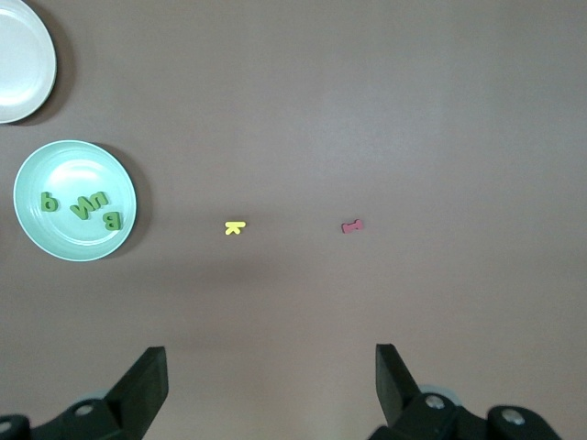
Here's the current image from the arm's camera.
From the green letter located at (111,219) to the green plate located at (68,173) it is 10.3 cm.
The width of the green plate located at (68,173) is 19.5 cm.
